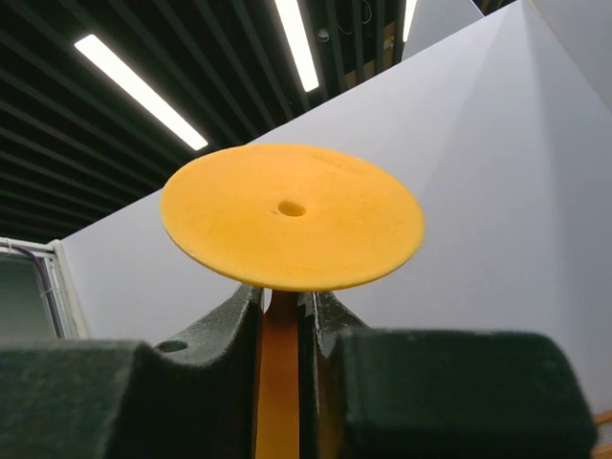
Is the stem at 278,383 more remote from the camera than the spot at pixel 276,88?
No.
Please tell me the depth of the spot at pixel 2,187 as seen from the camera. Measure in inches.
90.3in.
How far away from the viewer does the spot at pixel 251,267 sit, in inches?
3.5in.
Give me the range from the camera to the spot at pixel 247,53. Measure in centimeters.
211.3cm.
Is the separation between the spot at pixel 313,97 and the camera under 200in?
Yes.
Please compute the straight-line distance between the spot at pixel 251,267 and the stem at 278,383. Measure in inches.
1.4in.
